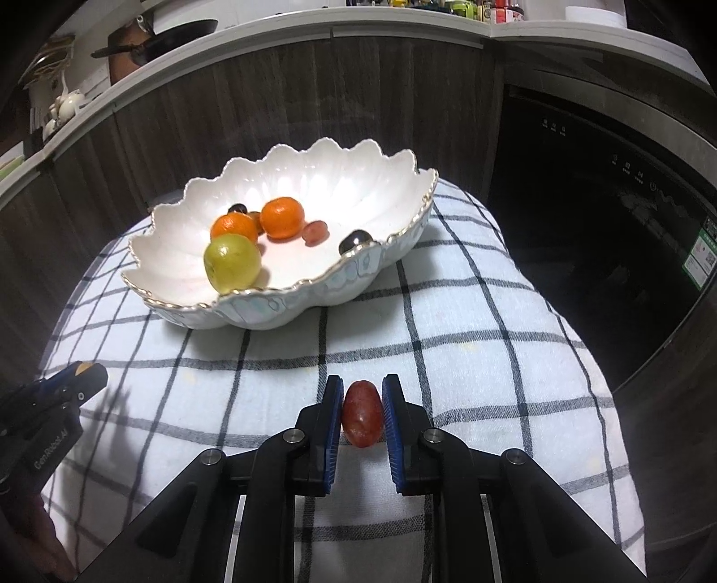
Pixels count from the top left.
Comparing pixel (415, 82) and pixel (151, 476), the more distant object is pixel (415, 82).
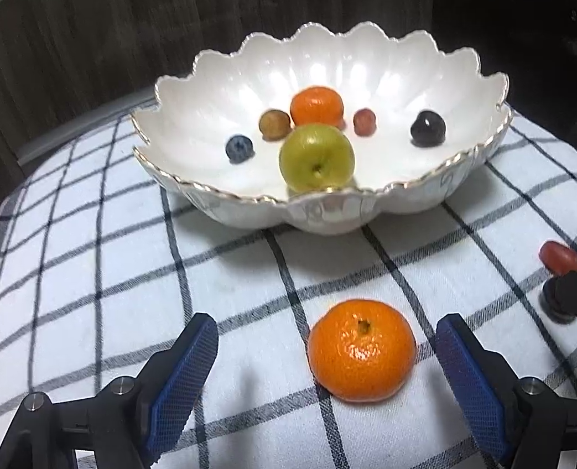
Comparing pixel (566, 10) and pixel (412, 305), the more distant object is pixel (566, 10).
